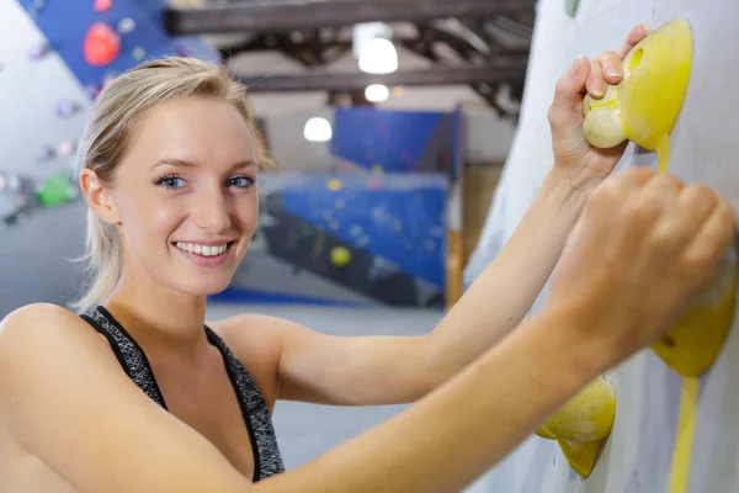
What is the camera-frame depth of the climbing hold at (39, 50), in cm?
389.6
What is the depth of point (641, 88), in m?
0.69
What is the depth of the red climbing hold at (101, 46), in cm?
399.4
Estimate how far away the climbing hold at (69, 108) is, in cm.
397.7
